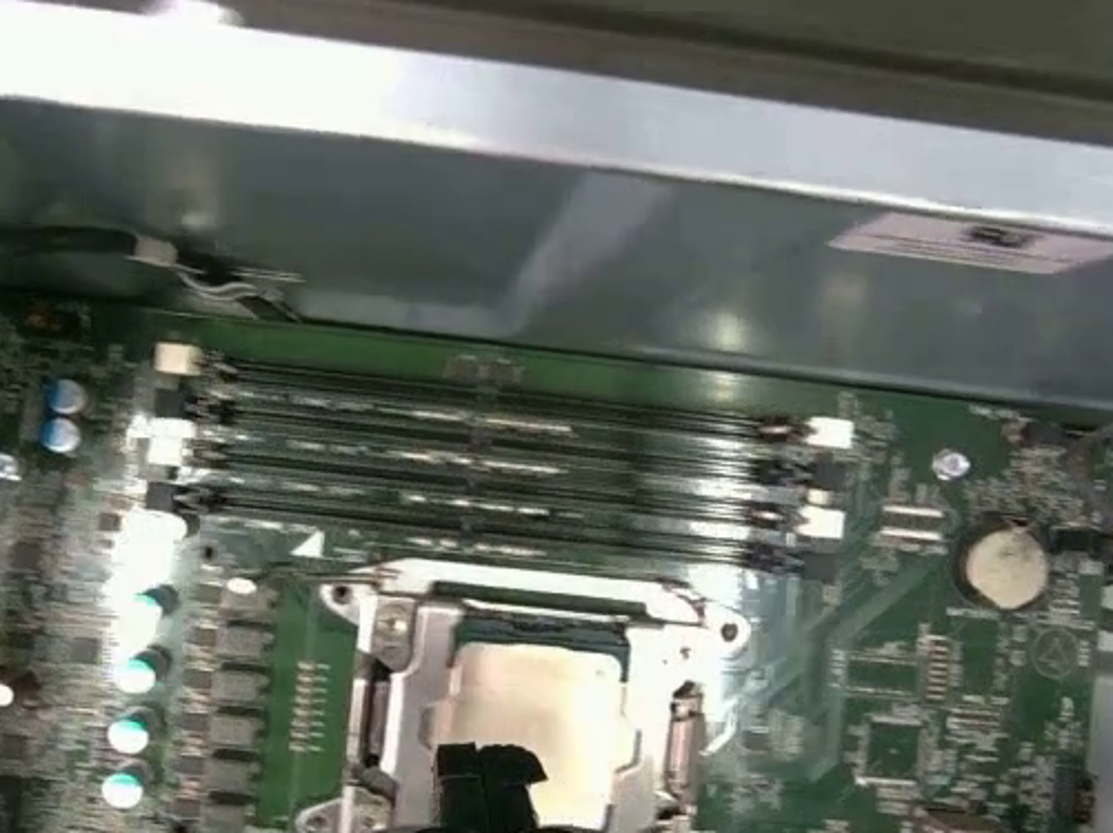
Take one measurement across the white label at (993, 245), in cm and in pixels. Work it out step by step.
Physical size ≈ 3.1 cm
Opposite edges: (856, 228), (1105, 259)
Apparent size = √((1105 − 856)² + (259 − 228)²) = 251 px
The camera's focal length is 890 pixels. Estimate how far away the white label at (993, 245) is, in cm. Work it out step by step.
Depth = focal length × physical size ÷ apparent size = 890 × 3.1 ÷ 251 = 11.0 cm
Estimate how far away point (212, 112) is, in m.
0.062
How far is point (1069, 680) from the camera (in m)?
0.219
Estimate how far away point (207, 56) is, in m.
0.062
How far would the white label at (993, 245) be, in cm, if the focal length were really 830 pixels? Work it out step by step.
Depth = focal length × physical size ÷ apparent size = 830 × 3.1 ÷ 251 = 10.3 cm
